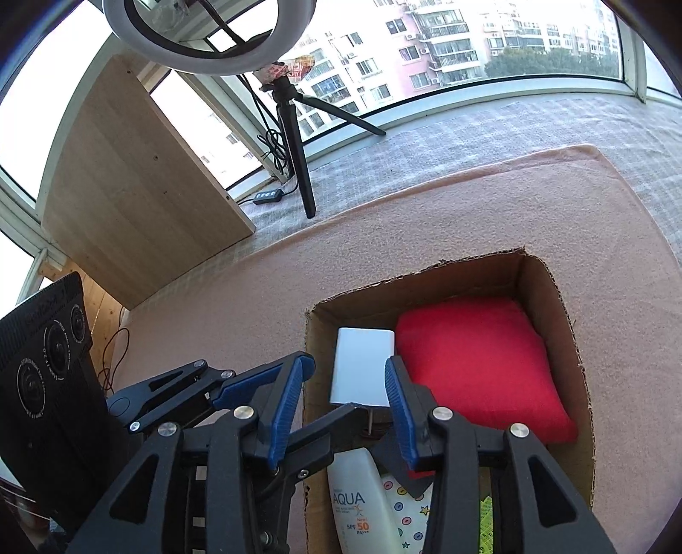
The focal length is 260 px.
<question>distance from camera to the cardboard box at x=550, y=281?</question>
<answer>About 12.1 cm.</answer>
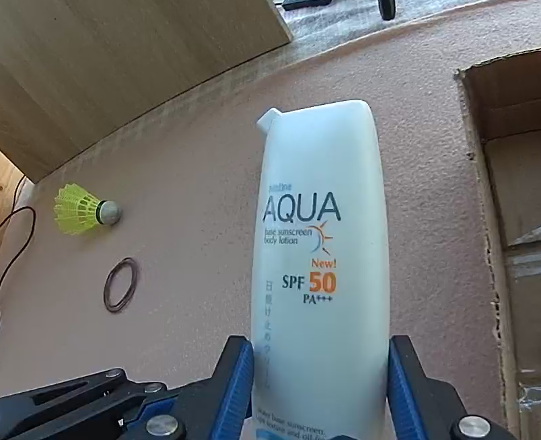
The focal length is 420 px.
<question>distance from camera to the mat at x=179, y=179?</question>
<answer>About 41.1 cm.</answer>
